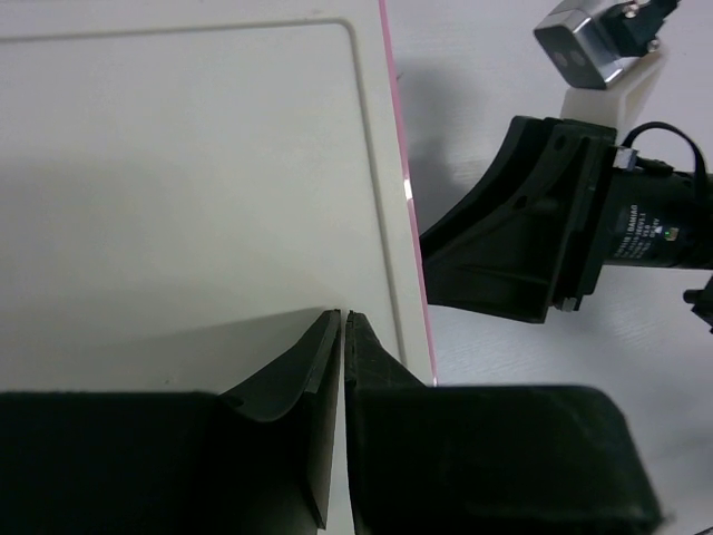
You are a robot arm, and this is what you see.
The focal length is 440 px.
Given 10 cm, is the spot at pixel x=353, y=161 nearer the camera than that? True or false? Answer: false
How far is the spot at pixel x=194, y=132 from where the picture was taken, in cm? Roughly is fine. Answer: I'd say 13 cm.
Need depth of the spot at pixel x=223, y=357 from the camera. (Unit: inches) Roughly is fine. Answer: Around 6 in.
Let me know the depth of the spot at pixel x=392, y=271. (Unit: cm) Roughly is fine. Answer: 15 cm or so.
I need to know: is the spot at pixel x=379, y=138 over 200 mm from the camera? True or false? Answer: false
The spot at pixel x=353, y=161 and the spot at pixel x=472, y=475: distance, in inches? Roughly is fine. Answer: Straight line: 5 in.
